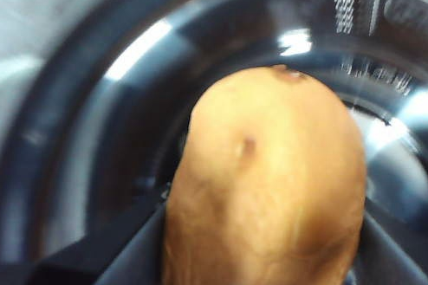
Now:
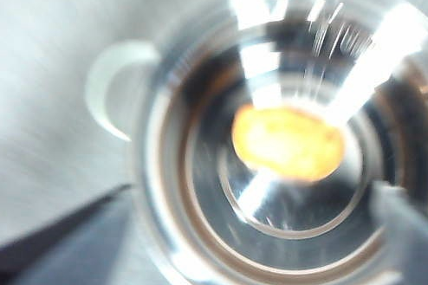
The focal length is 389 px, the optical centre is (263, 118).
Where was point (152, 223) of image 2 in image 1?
on the gripper
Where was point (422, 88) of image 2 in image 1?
out of view
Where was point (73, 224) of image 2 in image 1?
on the gripper
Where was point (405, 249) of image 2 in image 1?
on the gripper
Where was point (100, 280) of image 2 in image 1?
on the gripper
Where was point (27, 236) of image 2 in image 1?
on the gripper
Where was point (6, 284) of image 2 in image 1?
on the gripper
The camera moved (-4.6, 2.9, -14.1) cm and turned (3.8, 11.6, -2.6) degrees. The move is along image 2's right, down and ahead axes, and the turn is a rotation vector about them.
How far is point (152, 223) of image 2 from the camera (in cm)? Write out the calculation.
Match in image 1: it moves with the camera, so can't triangulate
Depth by eye ~ 9.8 cm
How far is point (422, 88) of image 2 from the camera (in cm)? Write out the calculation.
Match in image 1: out of view, so can't triangulate
Depth by eye ~ 33.2 cm
